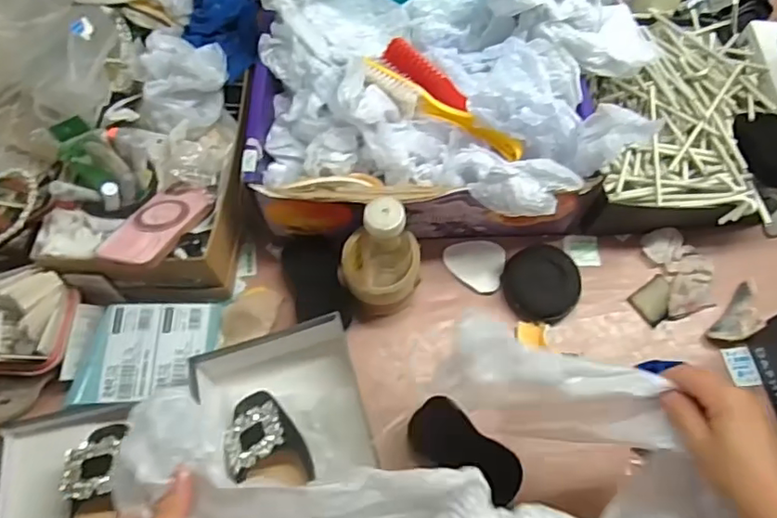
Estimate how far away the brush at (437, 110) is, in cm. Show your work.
Opposite edges: (366, 70), (519, 159)
Real size parallel to the image plane ≈ 20.8 cm
Size in pixels = sqrt((519 - 366)^2 + (159 - 70)^2) = 177 px
Focal length ≈ 560 px
Distance = focal length * real size / size in pixels = 560 * 20.8 / 177 = 65.8 cm
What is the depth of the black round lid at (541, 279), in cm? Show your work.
Opposite edges: (500, 284), (581, 284)
Real size parallel to the image plane ≈ 10.0 cm
Size in pixels = 581 - 500 = 81 px
Distance = focal length * real size / size in pixels = 560 * 10.0 / 81 = 69.1 cm
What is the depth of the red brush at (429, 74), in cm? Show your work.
Opposite edges: (388, 43), (466, 111)
Real size parallel to the image plane ≈ 12.3 cm
Size in pixels = sqrt((466 - 388)^2 + (111 - 43)^2) = 103 px
Distance = focal length * real size / size in pixels = 560 * 12.3 / 103 = 66.9 cm
